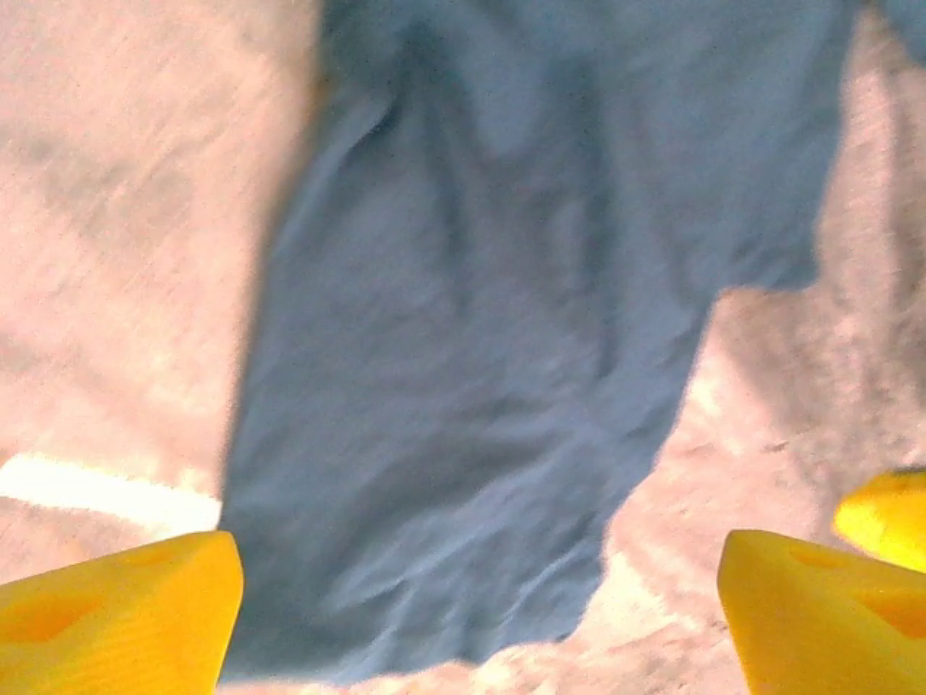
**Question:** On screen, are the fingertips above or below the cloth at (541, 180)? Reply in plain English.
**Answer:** The fingertips appear below the cloth at (541, 180) in the picture.

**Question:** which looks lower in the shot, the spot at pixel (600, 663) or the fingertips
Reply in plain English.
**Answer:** In the shot, the spot at pixel (600, 663) appears lower than the fingertips.

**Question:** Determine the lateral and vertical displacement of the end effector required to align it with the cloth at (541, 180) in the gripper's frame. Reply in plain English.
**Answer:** The in-plane displacement from the gripper axis to the cloth at (541, 180) amounts to 2.5 centimetres to the right and 3.6 centimetres up.

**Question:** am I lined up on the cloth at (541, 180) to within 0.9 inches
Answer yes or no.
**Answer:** No.

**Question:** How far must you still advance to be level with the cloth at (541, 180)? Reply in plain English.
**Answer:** Counting only the direction the gripper points, the cloth at (541, 180) is ahead of the jaw tips by 15.9 centimetres.

